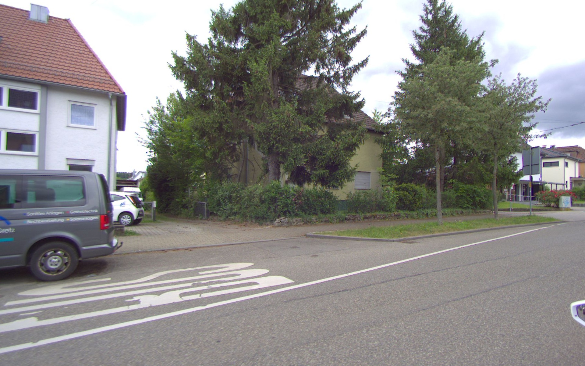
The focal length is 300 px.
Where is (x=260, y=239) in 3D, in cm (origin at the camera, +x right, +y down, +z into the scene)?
(-109, 168, 971)

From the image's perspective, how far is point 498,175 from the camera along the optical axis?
2094 centimetres

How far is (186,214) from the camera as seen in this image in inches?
823

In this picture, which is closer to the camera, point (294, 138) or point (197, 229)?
point (197, 229)

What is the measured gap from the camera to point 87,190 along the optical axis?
5.76 meters

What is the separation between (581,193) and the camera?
3999cm

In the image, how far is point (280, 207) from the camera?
1264cm

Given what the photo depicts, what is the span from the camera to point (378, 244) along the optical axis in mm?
8784

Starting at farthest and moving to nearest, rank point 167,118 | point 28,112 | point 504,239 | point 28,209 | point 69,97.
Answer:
point 167,118, point 69,97, point 28,112, point 504,239, point 28,209

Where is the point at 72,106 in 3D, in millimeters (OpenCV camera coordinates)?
(-11203, -3778, 15099)

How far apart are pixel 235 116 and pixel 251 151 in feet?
18.5

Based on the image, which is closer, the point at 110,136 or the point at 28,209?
the point at 28,209

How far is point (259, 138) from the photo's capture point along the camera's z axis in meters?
12.3

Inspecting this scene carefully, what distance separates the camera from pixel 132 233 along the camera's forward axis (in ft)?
32.2

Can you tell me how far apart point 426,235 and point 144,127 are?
22.8m

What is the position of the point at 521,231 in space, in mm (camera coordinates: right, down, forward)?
(8217, 1615, 10869)

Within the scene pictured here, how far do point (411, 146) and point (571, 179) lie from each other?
48.3 m

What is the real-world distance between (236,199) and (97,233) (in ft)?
30.6

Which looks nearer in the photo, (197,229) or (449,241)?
(449,241)

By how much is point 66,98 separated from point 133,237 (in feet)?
33.9

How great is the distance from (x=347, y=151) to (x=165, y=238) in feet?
26.0

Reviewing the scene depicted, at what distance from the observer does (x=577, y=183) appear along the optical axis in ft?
133

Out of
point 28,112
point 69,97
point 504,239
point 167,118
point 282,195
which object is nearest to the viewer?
point 504,239
